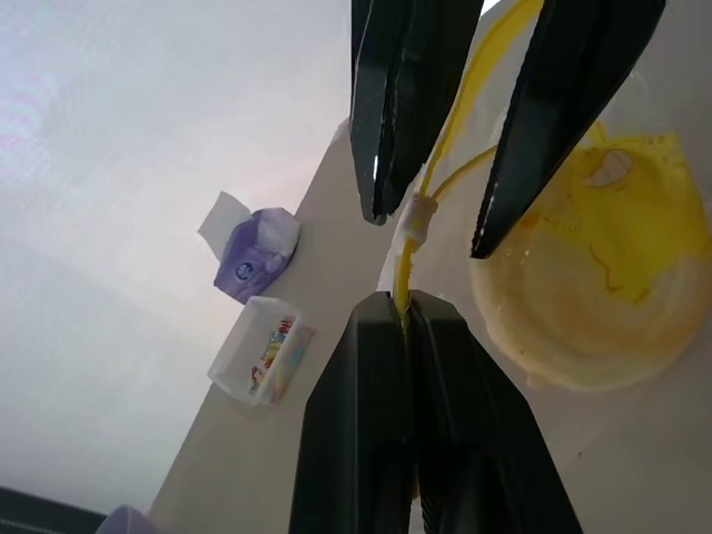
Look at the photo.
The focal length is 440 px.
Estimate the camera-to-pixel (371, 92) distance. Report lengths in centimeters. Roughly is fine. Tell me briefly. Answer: Maybe 8 cm.
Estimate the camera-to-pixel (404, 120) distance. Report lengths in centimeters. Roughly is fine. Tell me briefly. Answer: Maybe 8 cm.
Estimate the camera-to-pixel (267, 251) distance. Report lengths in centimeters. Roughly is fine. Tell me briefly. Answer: Maybe 63 cm.
